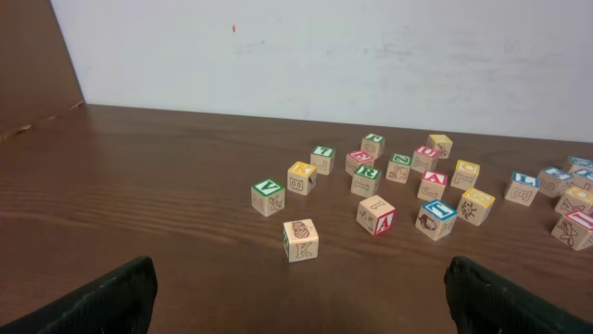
- Rotate the picture so its right edge becomes the top. Is the fish-picture cube at [437, 214] now above or below the pineapple-picture cube at [301, 237]?
= above
- Is the fish-picture cube at [437, 214] more or less of a hazard to an arm working on the right side of the view than to one on the left?
= more
